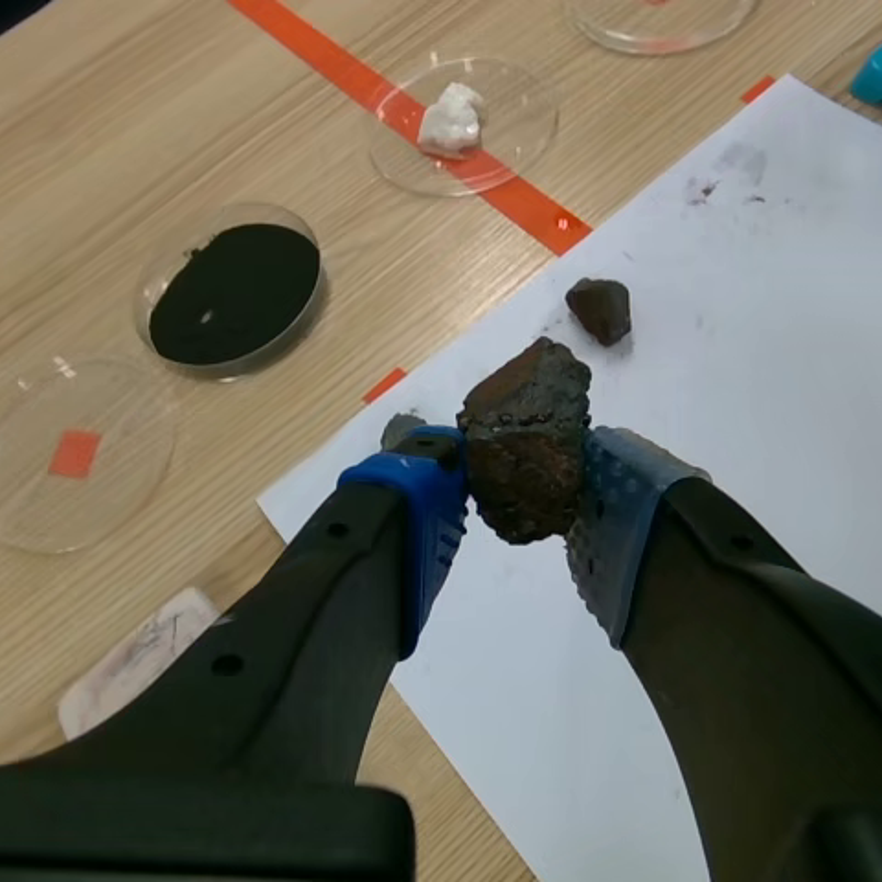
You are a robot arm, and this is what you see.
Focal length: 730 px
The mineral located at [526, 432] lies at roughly 5 inches from the camera.
